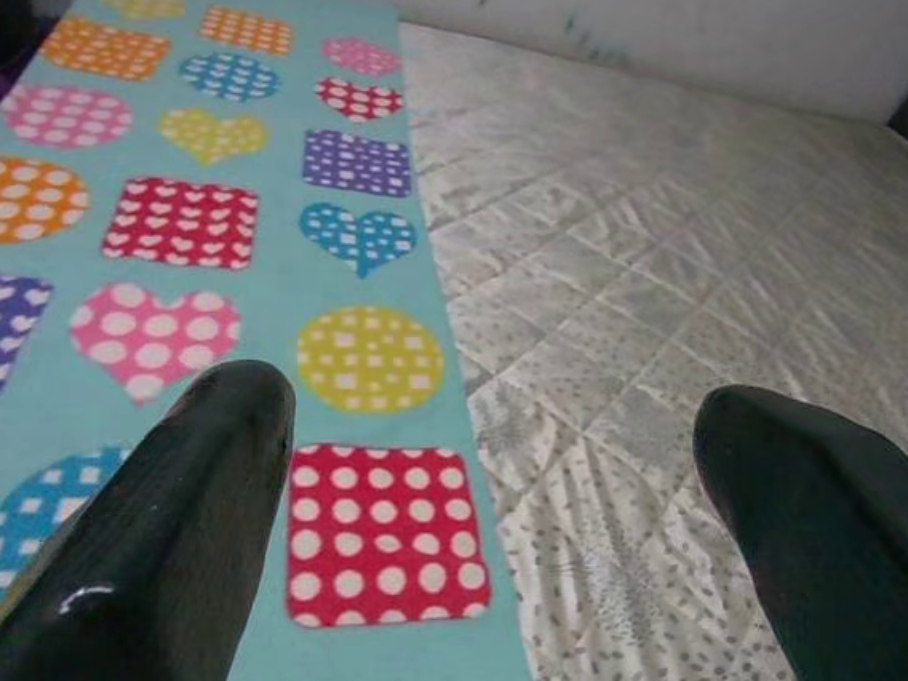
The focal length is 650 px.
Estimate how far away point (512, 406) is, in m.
0.570
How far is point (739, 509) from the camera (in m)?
0.090
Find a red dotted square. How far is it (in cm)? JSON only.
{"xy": [384, 550], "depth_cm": 43.4}
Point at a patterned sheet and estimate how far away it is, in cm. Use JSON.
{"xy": [651, 243], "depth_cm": 83.9}
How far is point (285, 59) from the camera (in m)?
0.932
